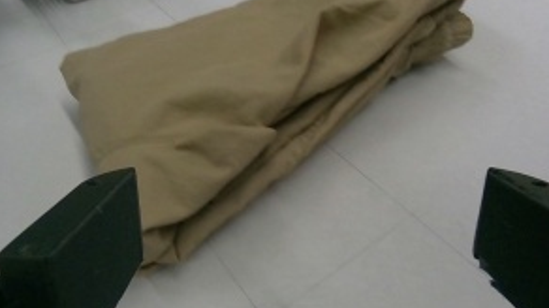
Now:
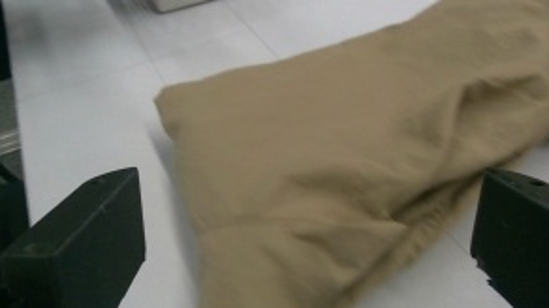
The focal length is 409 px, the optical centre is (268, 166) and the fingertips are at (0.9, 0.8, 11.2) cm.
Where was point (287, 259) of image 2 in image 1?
[169, 165]
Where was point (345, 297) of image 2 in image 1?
[231, 200]
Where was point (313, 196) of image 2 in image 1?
[194, 117]
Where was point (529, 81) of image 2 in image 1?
[378, 6]
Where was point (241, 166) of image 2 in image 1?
[132, 103]
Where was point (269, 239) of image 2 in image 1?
[153, 152]
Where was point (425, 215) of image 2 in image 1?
[303, 129]
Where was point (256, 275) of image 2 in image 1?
[142, 180]
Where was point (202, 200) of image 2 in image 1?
[98, 135]
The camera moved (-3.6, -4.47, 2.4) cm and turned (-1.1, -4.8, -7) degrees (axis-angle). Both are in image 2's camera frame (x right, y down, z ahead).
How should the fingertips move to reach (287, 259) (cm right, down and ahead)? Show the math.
In image 1: (169, 165)
Lens distortion: small
With the camera's turn undone = (169, 165) rotated by (1.1, 4.8, 7) degrees = (206, 147)
Disparity in y = 147 - 259 = -112 px
Pixels from centre = 147 - 166 = -19 px
Depth = (focal length × move down - pixels from centre × move ahead) / disparity = (409 × (-4.47) - (-19) × 2.4) / (-112) = (-1828.23 - (-45.6)) / (-112) = -1782.63 / (-112) = 15.9 cm
Right of the camera = (x - centre x) × depth / focal length = (287 - 268) × 15.9 / 409 = 0.7 cm
Down from the camera = (y - centre y) × depth / focal length = (259 - 166) × 15.9 / 409 = 3.6 cm
Offset = (right, down, depth) - fingertips = (0.7, 3.6, 15.9) - (0.9, 0.8, 11.2) = (-0.2, 2.8, 4.7) cm
Between the fingers? no
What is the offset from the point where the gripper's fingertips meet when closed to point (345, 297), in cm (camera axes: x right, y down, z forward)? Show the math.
In image 1: (231, 200)
Lens distortion: small
With the camera's turn undone = (231, 200) rotated by (1.1, 4.8, 7) degrees = (262, 189)
Disparity in y = 189 - 297 = -108 px
Pixels from centre = 189 - 166 = 23 px
Depth = (focal length × move down - pixels from centre × move ahead) / disparity = (409 × (-4.47) - 23 × 2.4) / (-108) = (-1828.23 - 55.2) / (-108) = -1883.43 / (-108) = 17.4 cm
Right of the camera = (x - centre x) × depth / focal length = (345 - 268) × 17.4 / 409 = 3.3 cm
Down from the camera = (y - centre y) × depth / focal length = (297 - 166) × 17.4 / 409 = 5.6 cm
Offset = (right, down, depth) - fingertips = (3.3, 5.6, 17.4) - (0.9, 0.8, 11.2) = (2.4, 4.8, 6.2) cm
Between the fingers? no
